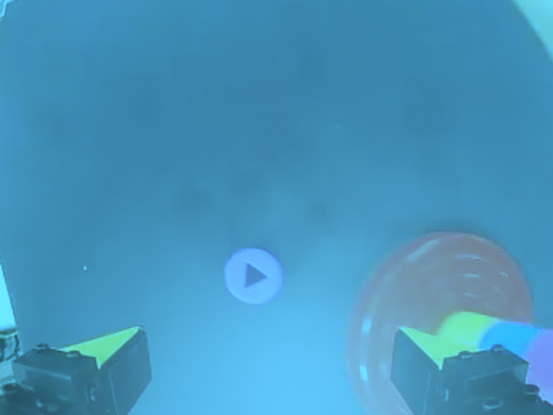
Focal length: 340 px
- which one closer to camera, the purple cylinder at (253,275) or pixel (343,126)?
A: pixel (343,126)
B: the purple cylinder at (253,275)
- B
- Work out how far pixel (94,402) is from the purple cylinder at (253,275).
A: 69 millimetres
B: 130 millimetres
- B
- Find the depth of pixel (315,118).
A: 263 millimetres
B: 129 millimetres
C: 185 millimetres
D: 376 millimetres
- A
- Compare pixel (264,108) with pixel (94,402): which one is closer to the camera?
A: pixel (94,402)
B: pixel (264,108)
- A
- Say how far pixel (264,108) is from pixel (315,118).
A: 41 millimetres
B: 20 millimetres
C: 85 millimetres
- A
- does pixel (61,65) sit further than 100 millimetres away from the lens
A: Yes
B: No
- A
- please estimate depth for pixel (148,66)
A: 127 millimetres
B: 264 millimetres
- B
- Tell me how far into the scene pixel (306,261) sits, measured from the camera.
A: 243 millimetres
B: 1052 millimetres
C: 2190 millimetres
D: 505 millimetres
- A
